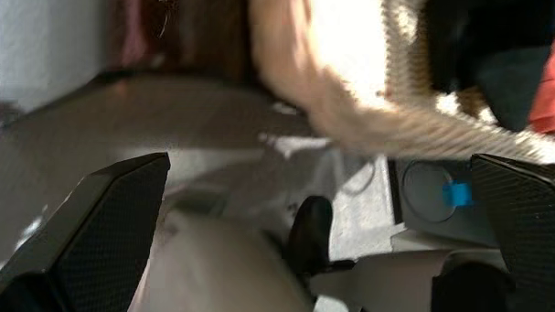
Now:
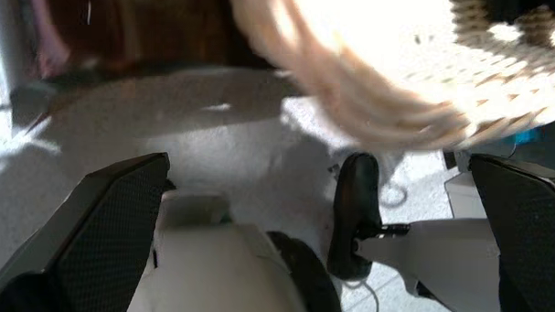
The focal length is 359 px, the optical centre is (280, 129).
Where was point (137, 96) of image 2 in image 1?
[123, 108]
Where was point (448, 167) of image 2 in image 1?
[395, 222]
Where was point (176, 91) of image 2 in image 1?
[160, 110]
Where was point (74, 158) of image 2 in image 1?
[51, 156]
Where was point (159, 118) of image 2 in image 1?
[140, 132]
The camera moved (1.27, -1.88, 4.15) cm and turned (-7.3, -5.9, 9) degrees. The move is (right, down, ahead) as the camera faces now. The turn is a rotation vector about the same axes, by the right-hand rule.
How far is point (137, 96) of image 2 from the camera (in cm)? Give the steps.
In image 1: (123, 108)
Lens distortion: small
Without the rotation = (123, 108) rotated by (7.3, 5.9, -9) degrees = (159, 85)
Shift in x = 159 − 137 = 22 px
Pixels from centre = 159 − 280 = -121 px
Depth = (focal length × move right − pixels from centre × move ahead) ÷ shift = (359 × 1.27 − (-121) × 4.15) ÷ 22 = (455.93 − (-502.15)) ÷ 22 = 958.08 ÷ 22 = 43.5 cm
